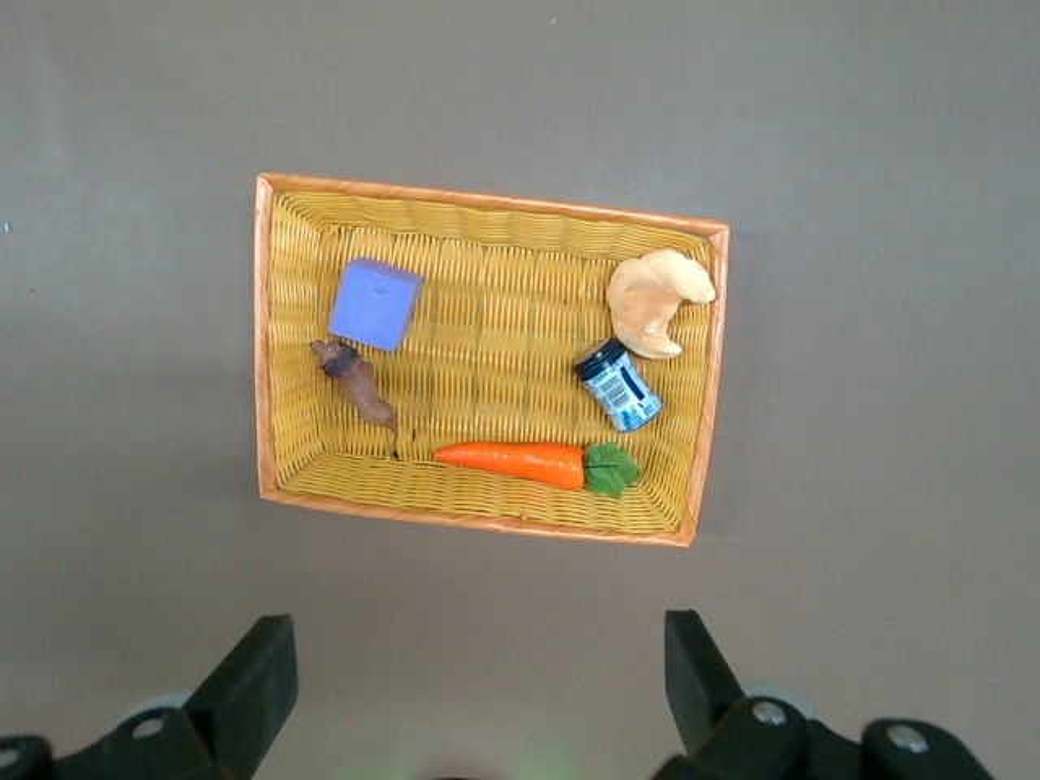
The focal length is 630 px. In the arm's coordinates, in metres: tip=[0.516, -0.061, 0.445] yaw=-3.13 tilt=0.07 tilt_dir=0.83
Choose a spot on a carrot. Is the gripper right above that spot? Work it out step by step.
Carrot: at (554, 463)
Spot straight below the gripper: (529, 380)
Offset right in the image ≈ 0.024 m
Offset up in the image ≈ -0.070 m
Image right, in the arm's axes = (cos(yaw), sin(yaw)) = (cos(-3.13), sin(-3.13)) = (-1.000, -0.012)
Image up, in the arm's axes = (-sin(yaw), cos(yaw)) = (0.012, -1.000)
Move = offset right · image right + offset up · image up = 0.024 · (-1.000, -0.012) + (-0.070) · (0.012, -1.000) = (-0.025, 0.070) m
Target = tip + move = (0.516, -0.061) + (-0.025, 0.070) = (0.491, 0.009) m
Length of the move = √((-0.025)² + 0.070²) = 0.074 m
Lined up (within 0.02 m)? 0.074 ≥ 0.02, so no
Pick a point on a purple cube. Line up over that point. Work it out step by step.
Purple cube: at (377, 293)
Spot straight below the gripper: (529, 380)
Offset right in the image ≈ -0.121 m
Offset up in the image ≈ 0.082 m
Image right, in the arm's axes = (cos(yaw), sin(yaw)) = (cos(-3.13), sin(-3.13)) = (-1.000, -0.012)
Image up, in the arm's axes = (-sin(yaw), cos(yaw)) = (0.012, -1.000)
Move = offset right · image right + offset up · image up = -0.121 · (-1.000, -0.012) + 0.082 · (0.012, -1.000) = (0.122, -0.081) m
Target = tip + move = (0.516, -0.061) + (0.122, -0.081) = (0.638, -0.142) m
Length of the move = √(0.122² + (-0.081)²) = 0.146 m
Lined up before moving (within 0.02 m)? 0.146 ≥ 0.02, so no
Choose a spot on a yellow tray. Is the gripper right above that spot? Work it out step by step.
Yellow tray: at (514, 268)
Spot straight below the gripper: (529, 380)
Offset right in the image ≈ -0.013 m
Offset up in the image ≈ 0.102 m
Image right, in the arm's axes = (cos(yaw), sin(yaw)) = (cos(-3.13), sin(-3.13)) = (-1.000, -0.012)
Image up, in the arm's axes = (-sin(yaw), cos(yaw)) = (0.012, -1.000)
Move = offset right · image right + offset up · image up = -0.013 · (-1.000, -0.012) + 0.102 · (0.012, -1.000) = (0.014, -0.102) m
Target = tip + move = (0.516, -0.061) + (0.014, -0.102) = (0.530, -0.163) m
Length of the move = √(0.014² + (-0.102)²) = 0.103 m
Lined up (within 0.02 m)? 0.103 ≥ 0.02, so no
